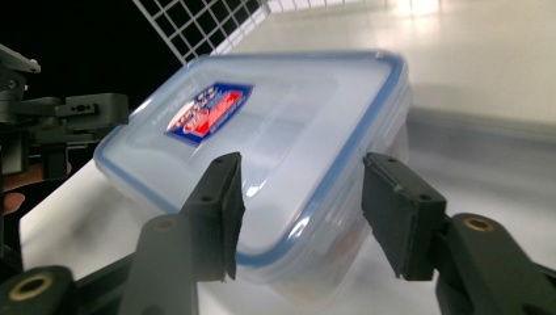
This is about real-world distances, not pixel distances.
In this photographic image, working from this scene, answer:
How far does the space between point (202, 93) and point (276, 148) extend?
10.7cm

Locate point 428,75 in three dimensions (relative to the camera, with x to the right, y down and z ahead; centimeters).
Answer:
(10.3, -5.6, 19.3)

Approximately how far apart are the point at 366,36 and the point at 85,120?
240 millimetres

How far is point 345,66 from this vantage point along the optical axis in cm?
17.6

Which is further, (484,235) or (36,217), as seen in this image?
(36,217)

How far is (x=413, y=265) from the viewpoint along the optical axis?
73 mm

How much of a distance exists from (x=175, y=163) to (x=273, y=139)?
0.224ft

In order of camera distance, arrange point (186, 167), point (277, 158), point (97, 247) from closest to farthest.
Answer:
point (277, 158), point (186, 167), point (97, 247)

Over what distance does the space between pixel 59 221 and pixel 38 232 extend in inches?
1.18

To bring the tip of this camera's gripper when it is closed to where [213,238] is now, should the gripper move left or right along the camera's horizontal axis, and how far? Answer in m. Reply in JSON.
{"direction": "left", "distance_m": 0.025}

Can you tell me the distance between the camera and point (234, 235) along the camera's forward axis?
0.277ft

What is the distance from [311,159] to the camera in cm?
12.5

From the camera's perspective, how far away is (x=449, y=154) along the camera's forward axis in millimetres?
165

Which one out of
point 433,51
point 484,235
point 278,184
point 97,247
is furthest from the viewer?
point 97,247

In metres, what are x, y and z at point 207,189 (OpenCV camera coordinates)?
(-0.019, 0.009, 0.079)

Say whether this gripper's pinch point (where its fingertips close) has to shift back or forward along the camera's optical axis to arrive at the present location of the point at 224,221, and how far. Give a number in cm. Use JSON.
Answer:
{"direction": "back", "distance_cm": 3.8}

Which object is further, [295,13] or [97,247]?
[295,13]

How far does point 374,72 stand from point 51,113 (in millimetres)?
214

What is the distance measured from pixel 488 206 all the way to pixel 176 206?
15.5 centimetres

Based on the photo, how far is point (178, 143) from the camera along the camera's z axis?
198 mm

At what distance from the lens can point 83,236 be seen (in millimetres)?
271

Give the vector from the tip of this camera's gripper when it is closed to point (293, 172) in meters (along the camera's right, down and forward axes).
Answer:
(-0.002, 0.000, 0.013)

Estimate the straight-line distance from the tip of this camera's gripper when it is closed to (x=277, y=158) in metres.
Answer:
0.035

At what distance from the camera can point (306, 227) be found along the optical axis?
0.371ft

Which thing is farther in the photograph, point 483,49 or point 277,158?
point 483,49

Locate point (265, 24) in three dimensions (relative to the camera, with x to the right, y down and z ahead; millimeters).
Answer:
(-17, -182, 390)

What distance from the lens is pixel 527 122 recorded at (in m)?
0.141
